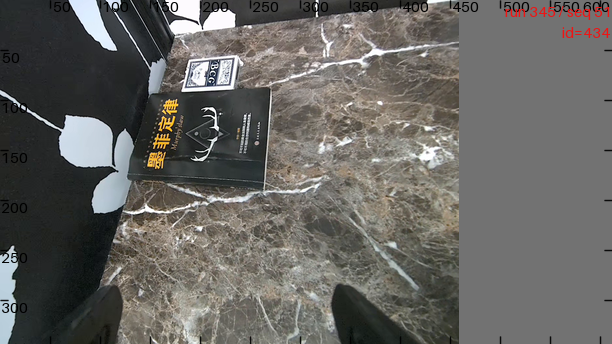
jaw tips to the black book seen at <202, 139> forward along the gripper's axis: 0.25 m
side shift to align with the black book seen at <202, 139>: left 0.03 m
